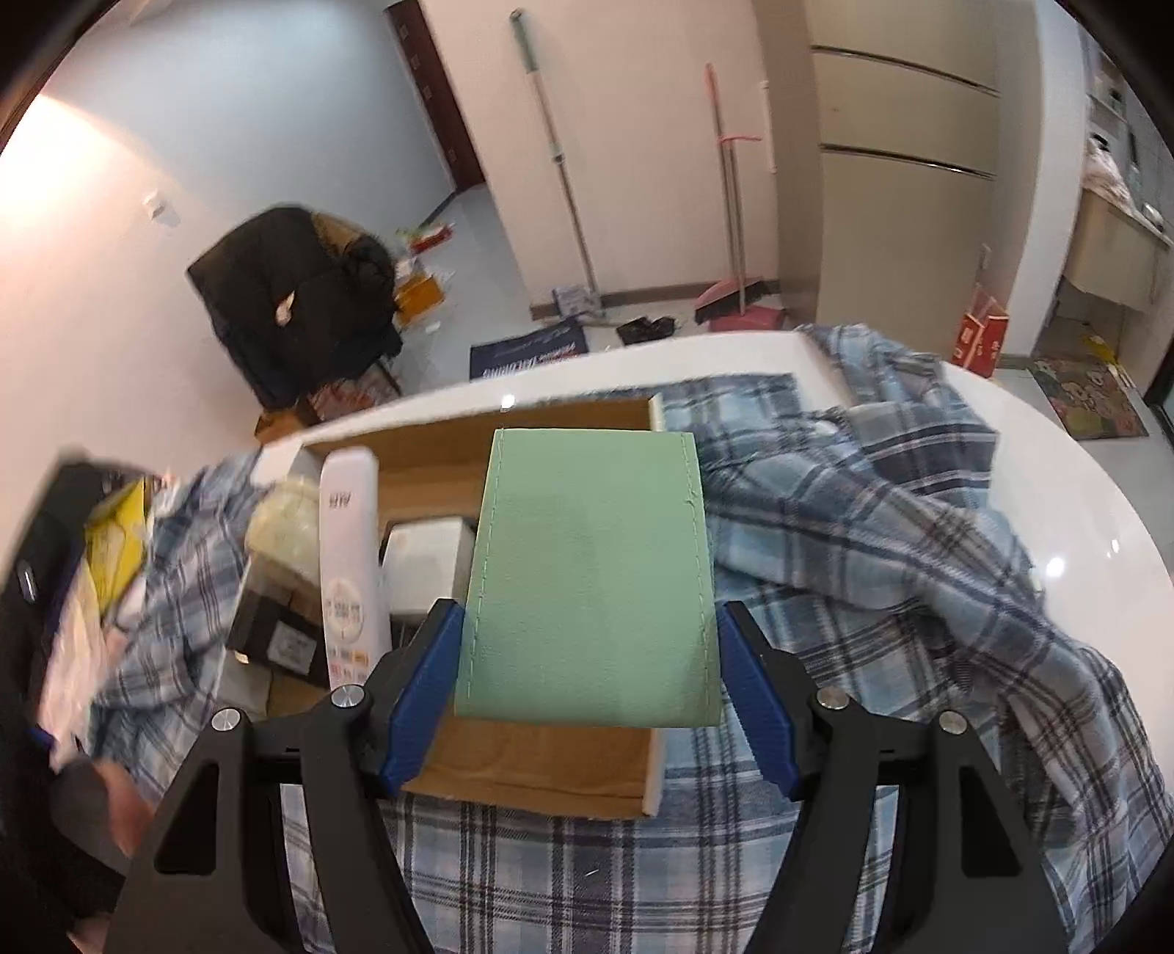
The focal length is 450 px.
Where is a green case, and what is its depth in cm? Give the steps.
Location: (588, 610)
Opposite edges: (471, 575), (711, 580)
Apparent span = √((711 - 471)² + (580 - 575)²) = 240 px
True span ≈ 6.7 cm
Depth = focal length × true span / apparent span = 450 × 6.7 / 240 = 12.6 cm
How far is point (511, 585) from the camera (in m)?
0.12
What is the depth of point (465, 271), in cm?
218.8
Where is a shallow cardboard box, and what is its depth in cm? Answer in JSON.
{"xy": [552, 770], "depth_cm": 16.6}
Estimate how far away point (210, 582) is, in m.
0.25
